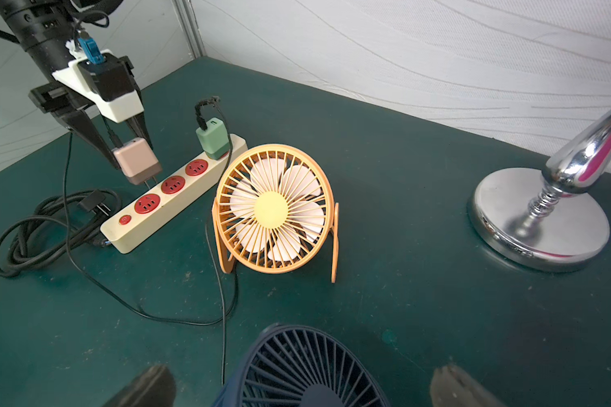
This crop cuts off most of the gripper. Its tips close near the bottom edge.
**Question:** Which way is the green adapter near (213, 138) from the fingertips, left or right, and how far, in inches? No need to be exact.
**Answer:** Left by 5 inches

